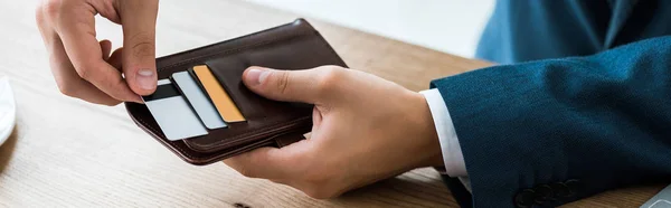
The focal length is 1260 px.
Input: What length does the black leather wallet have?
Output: 0.20 m
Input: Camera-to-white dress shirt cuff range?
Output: 1.33 m
